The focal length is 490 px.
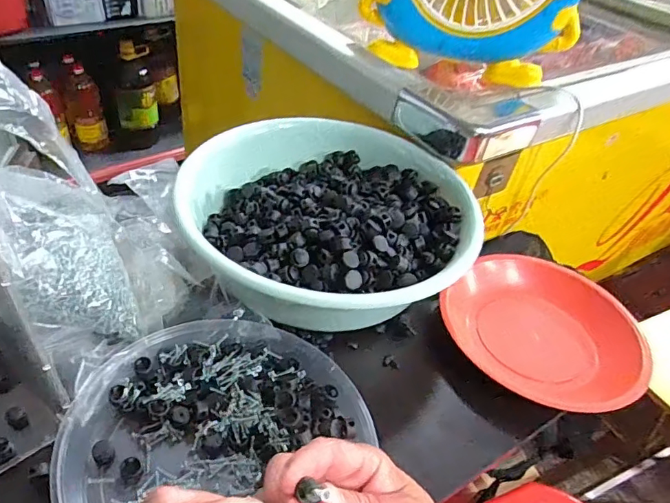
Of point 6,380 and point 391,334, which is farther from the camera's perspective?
point 391,334

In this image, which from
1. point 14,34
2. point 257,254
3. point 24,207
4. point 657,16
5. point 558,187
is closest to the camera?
point 24,207

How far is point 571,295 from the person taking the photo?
1.886 feet

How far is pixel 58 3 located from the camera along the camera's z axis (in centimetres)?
151.8

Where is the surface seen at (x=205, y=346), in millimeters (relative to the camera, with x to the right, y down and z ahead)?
(-118, 87, 431)

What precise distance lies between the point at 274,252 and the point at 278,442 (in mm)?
170

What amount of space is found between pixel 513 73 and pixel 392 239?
1.201 feet

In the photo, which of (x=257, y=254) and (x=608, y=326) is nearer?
(x=257, y=254)

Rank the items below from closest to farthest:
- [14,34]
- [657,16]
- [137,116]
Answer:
[657,16]
[14,34]
[137,116]

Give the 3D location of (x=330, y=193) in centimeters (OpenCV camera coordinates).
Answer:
(-0.8, -6.0, 53.5)

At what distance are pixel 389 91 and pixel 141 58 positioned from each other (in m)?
1.46

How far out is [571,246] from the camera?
1.36 metres

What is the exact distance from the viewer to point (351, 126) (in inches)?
24.14

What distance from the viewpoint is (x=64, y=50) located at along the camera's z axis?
1.68m

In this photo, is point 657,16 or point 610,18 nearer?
point 657,16

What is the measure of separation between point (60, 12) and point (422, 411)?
167.0cm

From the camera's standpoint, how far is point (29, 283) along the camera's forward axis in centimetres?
35.9

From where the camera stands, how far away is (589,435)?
1351mm

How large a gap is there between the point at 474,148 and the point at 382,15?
24.6 cm

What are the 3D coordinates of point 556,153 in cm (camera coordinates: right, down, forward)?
(27.8, -12.1, 69.5)

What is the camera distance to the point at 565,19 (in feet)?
2.24

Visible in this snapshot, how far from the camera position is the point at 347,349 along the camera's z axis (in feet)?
1.59

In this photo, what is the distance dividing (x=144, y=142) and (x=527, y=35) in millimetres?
1584
